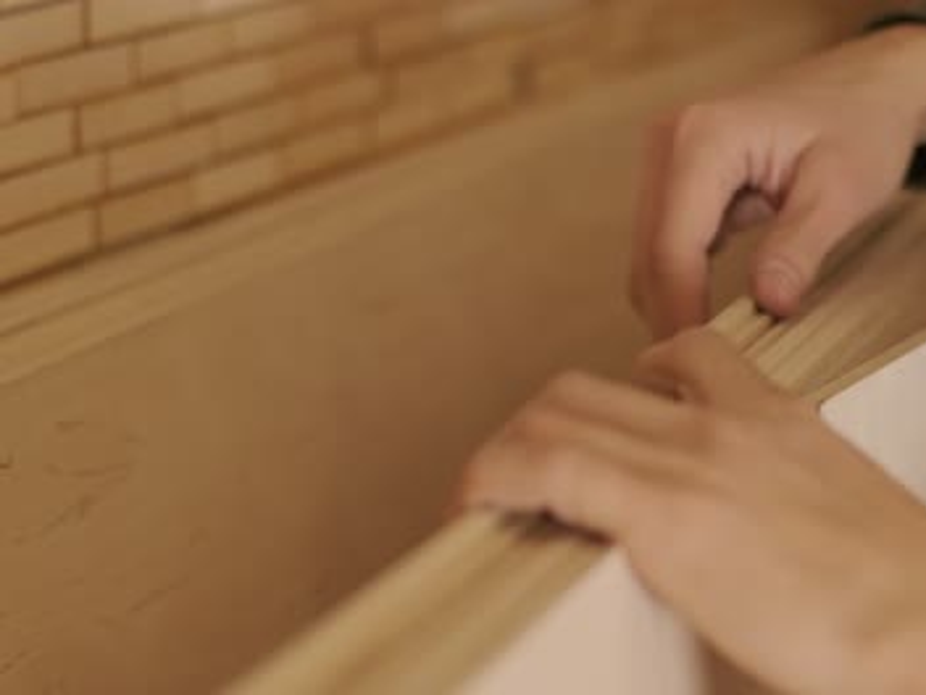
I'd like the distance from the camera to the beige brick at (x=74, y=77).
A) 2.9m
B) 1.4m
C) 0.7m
B) 1.4m
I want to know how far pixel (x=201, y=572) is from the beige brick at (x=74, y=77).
0.3m
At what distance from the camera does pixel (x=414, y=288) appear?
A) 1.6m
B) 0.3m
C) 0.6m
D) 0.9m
A) 1.6m
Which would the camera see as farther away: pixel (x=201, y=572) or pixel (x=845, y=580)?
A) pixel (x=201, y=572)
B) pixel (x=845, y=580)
A) pixel (x=201, y=572)
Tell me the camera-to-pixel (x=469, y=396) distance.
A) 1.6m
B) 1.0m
A) 1.6m
